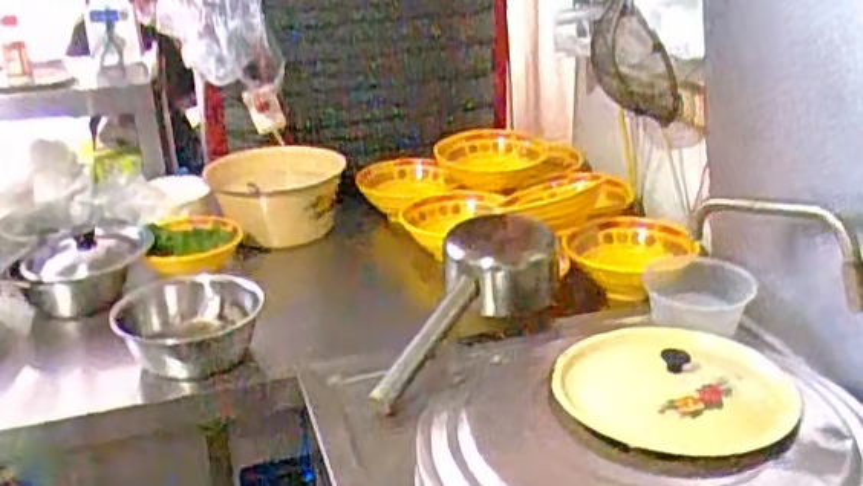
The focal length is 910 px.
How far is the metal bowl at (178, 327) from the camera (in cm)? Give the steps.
Opposite edges: (108, 316), (259, 316)
Physical size: about 20.5 cm
Apparent size = 259 - 108 = 151 px
Distance = focal length * physical size / apparent size = 910 * 20.5 / 151 = 123.5 cm
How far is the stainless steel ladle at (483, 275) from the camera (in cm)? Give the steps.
Opposite edges: (369, 394), (558, 268)
Physical size: about 30.1 cm
Apparent size = sqrt((558 - 369)^2 + (394 - 268)^2) = 227 px
Distance = focal length * physical size / apparent size = 910 * 30.1 / 227 = 120.7 cm
